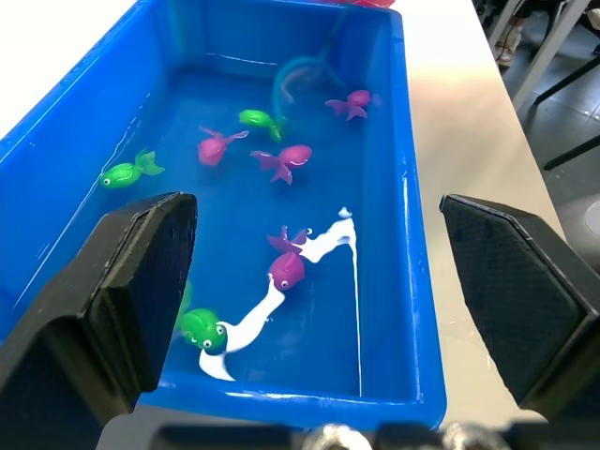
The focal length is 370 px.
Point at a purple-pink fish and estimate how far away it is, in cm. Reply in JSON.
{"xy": [359, 98], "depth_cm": 27.5}
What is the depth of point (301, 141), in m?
0.26
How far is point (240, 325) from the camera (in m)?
0.18
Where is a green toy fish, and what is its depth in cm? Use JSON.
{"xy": [124, 173], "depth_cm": 21.2}
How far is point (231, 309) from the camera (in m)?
0.18
